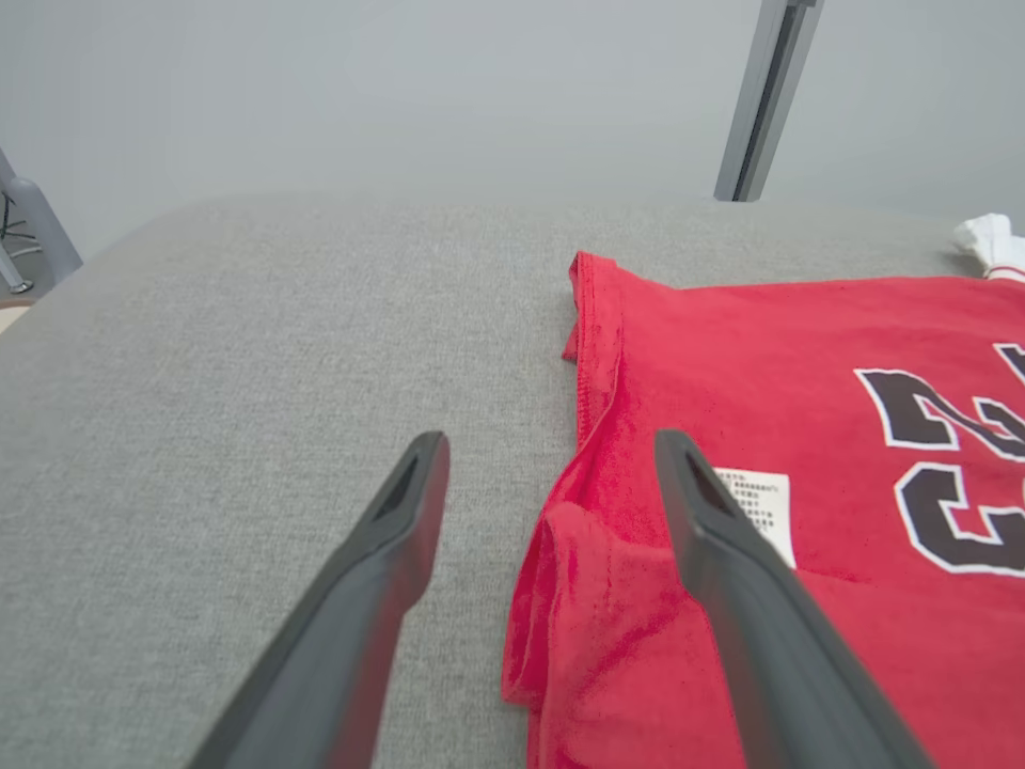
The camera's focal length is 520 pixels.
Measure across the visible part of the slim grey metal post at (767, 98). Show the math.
Real size ≈ 6.6 cm
Endpoints: (740, 91), (789, 105)
Size in pixels = √((789 − 740)² + (105 − 91)²) = 51 px
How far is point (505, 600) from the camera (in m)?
0.165
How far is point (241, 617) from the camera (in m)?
0.158
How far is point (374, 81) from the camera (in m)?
0.624
